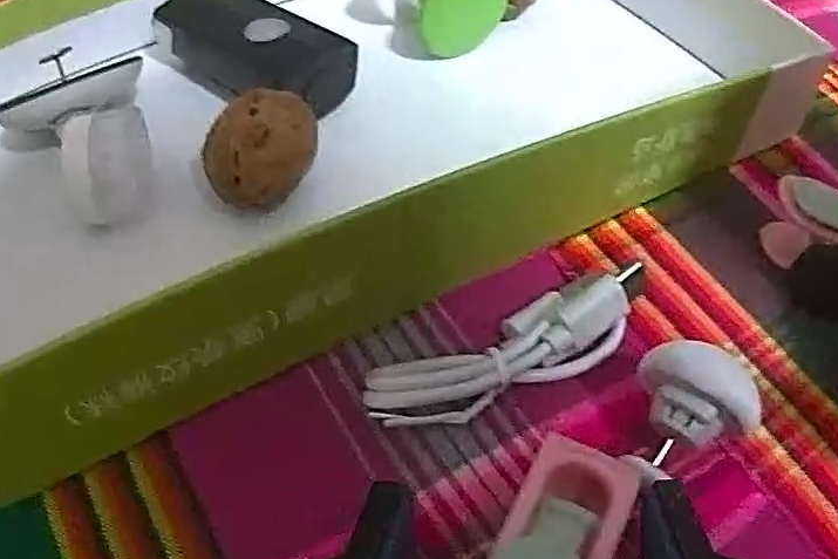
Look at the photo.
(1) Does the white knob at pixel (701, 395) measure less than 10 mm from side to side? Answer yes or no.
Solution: no
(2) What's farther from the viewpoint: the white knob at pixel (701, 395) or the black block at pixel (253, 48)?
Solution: the black block
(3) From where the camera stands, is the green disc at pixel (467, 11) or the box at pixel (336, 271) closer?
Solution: the box
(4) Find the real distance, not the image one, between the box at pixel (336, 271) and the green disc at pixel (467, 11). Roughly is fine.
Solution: about 12 cm
